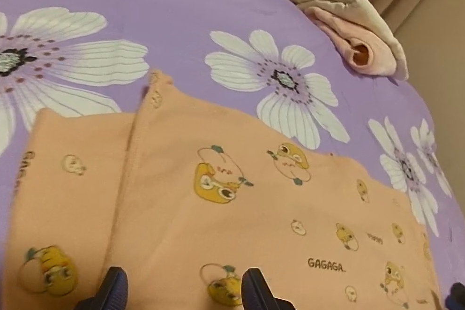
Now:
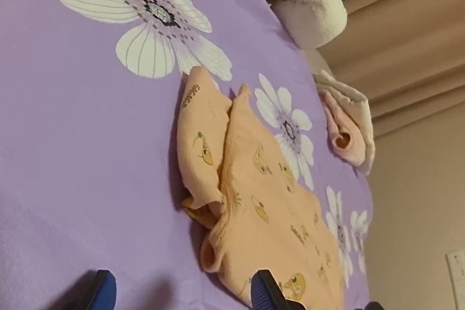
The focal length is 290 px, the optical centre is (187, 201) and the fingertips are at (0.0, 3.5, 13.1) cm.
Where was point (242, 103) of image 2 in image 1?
[153, 108]
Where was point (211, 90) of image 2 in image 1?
[75, 131]
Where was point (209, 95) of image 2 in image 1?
[64, 148]
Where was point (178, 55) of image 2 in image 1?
[24, 106]
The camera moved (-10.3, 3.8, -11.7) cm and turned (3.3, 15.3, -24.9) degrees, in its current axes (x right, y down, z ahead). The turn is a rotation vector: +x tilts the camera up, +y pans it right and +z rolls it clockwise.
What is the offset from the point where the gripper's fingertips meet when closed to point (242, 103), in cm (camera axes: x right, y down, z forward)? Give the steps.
Same point in image 1: (153, 108)
Lens distortion: small
With the camera's turn undone = (153, 108) rotated by (-3.3, -15.3, 24.9) degrees = (116, 99)
Disparity in x = 116 − 242 = -126 px
Pixels from centre = 116 − 187 = -71 px
Depth = (focal length × move right − pixels from centre × move ahead) ÷ disparity = (290 × (-10.3) − (-71) × (-11.7)) ÷ (-126) = (-2987 − 830.7) ÷ (-126) = -3817.7 ÷ (-126) = 30.3 cm
Right of the camera ≈ 6.0 cm
Down from the camera ≈ -10.8 cm
Offset = (right, down, depth) − fingertips = (6.0, -10.8, 30.3) − (0.0, 3.5, 13.1) = (6.0, -14.3, 17.2) cm
Would the fingertips close on that exact spot? no
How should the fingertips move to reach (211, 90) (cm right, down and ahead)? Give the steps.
Same point in image 1: (75, 131)
Lens distortion: significant, but it mostly cancels in the depth
With the camera's turn undone = (75, 131) rotated by (-3.3, -15.3, 24.9) degrees = (23, 77)
Disparity in x = 23 − 211 = -188 px
Pixels from centre = 23 − 187 = -164 px
Depth = (focal length × move right − pixels from centre × move ahead) ÷ disparity = (290 × (-10.3) − (-164) × (-11.7)) ÷ (-188) = (-2987 − 1918.8) ÷ (-188) = -4905.8 ÷ (-188) = 26.1 cm
Right of the camera ≈ 2.3 cm
Down from the camera ≈ -10.6 cm
Offset = (right, down, depth) − fingertips = (2.3, -10.6, 26.1) − (0.0, 3.5, 13.1) = (2.3, -14.1, 13.0) cm
Would the fingertips close on that exact spot? no
